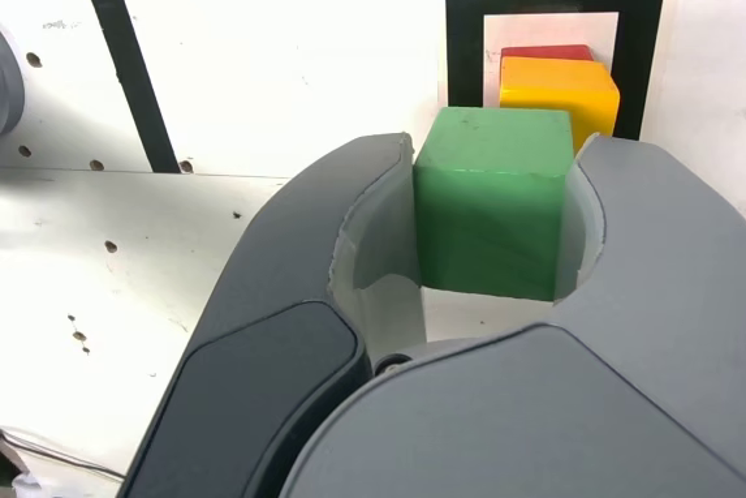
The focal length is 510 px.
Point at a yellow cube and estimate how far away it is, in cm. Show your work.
Location: (580, 87)
Endpoints: (500, 101), (617, 108)
Apparent size = √((617 − 500)² + (108 − 101)²) = 117 px
True size ≈ 4.0 cm
Distance = focal length × true size / apparent size = 510 × 4.0 / 117 = 17.4 cm
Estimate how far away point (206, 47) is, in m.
0.27
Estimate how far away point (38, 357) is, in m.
0.44
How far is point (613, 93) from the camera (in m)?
0.17
